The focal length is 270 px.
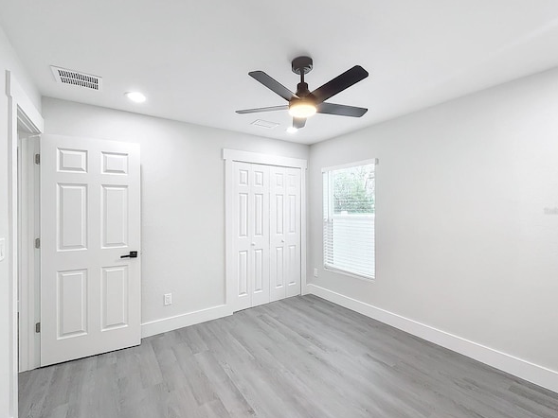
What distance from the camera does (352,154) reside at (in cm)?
382

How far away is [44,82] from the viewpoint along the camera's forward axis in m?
2.28

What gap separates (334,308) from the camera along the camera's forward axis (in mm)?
3839

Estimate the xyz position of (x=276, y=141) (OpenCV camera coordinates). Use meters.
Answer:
(-0.05, -1.05, 4.16)

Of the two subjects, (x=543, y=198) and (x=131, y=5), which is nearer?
(x=131, y=5)

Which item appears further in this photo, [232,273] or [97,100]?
[232,273]

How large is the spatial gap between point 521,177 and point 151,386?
3.56m

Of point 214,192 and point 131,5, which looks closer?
point 131,5

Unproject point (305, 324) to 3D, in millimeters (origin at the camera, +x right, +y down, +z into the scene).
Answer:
(326, 1439, 3305)

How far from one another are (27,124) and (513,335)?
443 centimetres

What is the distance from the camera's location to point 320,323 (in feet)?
10.9

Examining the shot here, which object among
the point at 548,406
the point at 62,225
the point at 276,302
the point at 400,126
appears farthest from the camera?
the point at 276,302

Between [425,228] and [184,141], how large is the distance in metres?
3.02

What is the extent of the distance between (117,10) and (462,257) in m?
3.39

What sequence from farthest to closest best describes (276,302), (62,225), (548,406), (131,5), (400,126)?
1. (276,302)
2. (400,126)
3. (62,225)
4. (548,406)
5. (131,5)

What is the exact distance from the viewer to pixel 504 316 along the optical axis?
2391 mm

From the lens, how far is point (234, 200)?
3708 mm

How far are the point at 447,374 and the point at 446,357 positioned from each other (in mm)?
301

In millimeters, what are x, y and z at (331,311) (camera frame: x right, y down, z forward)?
(725, 1437, 3731)

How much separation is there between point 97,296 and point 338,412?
242cm

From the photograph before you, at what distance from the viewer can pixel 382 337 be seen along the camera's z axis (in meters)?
2.99

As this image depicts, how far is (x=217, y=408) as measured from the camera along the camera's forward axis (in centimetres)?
192

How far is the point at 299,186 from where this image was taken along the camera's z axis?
446 centimetres
